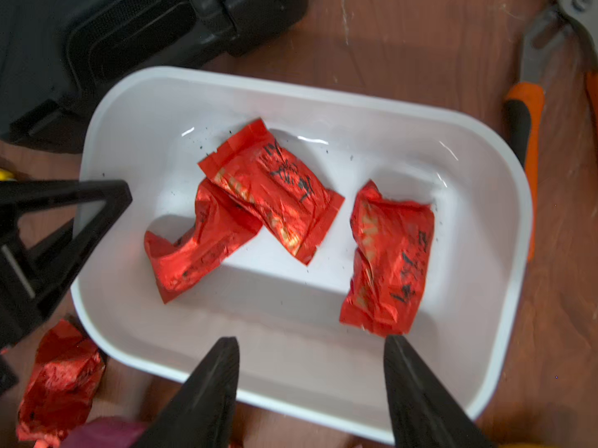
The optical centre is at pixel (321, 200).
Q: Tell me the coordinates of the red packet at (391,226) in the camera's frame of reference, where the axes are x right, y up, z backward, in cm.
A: (5.2, -1.9, -18.8)
